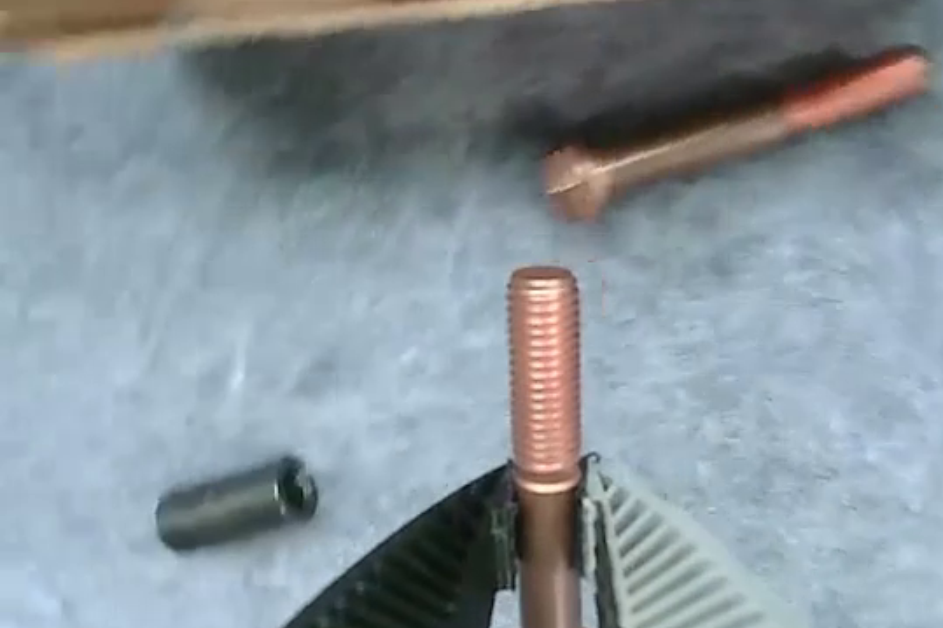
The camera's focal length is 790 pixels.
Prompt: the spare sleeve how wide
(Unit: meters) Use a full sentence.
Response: Edge to edge, the spare sleeve spans 0.016 m.

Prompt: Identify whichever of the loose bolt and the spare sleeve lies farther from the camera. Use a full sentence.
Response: Of the loose bolt and the spare sleeve, the one sitting further away is the spare sleeve.

